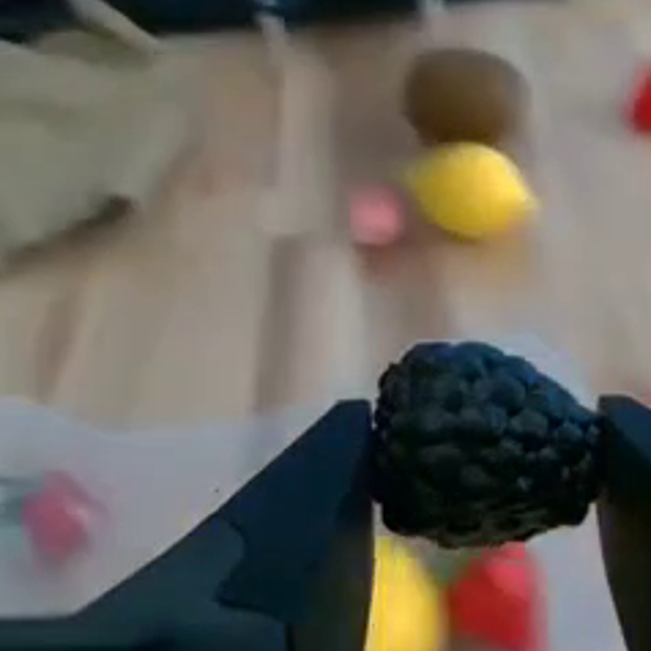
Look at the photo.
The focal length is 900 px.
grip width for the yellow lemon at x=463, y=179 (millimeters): 47
